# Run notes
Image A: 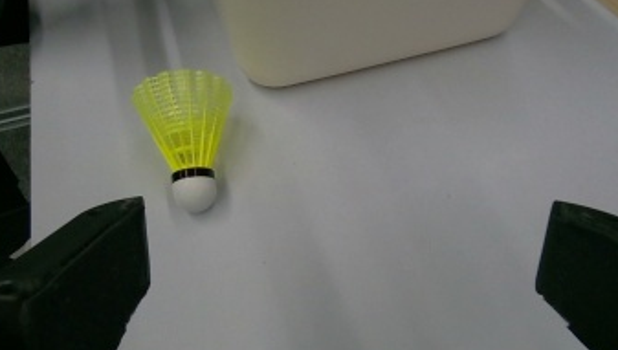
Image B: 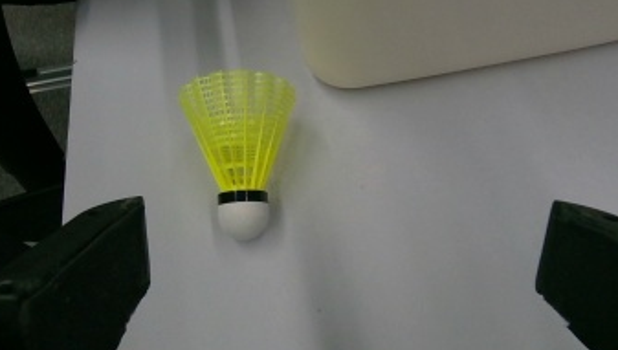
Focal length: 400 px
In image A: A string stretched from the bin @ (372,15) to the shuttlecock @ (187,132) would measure 5.8 inches.
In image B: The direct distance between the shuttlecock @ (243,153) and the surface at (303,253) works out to 2.4 inches.
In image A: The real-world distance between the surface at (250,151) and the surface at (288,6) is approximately 3.9 inches.
